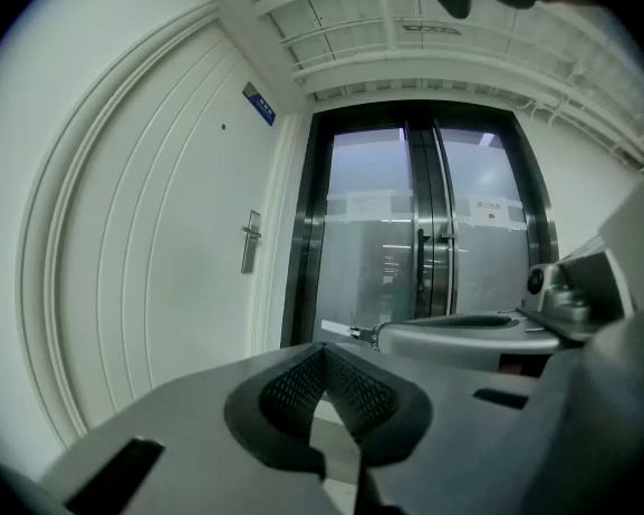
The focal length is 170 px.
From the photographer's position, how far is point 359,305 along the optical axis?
1048 millimetres

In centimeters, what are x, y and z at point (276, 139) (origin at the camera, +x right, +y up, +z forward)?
(-28.9, 74.8, 92.4)

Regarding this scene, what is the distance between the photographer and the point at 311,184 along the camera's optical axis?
1226 mm

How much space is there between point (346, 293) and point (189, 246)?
90.7 cm

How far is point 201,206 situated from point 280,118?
85.0 centimetres

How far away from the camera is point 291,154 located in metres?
1.011

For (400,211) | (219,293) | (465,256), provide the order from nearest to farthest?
(219,293) → (465,256) → (400,211)

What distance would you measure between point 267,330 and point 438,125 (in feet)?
6.182

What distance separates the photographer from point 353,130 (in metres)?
1.260

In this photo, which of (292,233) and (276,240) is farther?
(292,233)

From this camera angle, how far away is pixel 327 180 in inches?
49.84

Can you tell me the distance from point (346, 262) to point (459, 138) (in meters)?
1.309

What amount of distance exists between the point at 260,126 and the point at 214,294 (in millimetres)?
911

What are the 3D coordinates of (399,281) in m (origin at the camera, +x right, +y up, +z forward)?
(0.478, -0.149, 0.985)

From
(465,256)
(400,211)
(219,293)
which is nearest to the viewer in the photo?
(219,293)

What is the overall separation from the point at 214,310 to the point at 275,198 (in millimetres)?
665

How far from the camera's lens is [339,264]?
113.6 cm

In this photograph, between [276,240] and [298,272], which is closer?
[276,240]

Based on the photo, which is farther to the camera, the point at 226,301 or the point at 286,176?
the point at 286,176

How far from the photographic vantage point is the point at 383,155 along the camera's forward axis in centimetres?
113.9

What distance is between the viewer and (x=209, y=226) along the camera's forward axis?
59.3 centimetres

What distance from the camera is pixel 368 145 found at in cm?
119.6

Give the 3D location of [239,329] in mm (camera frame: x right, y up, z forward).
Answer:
(-413, -360, 753)
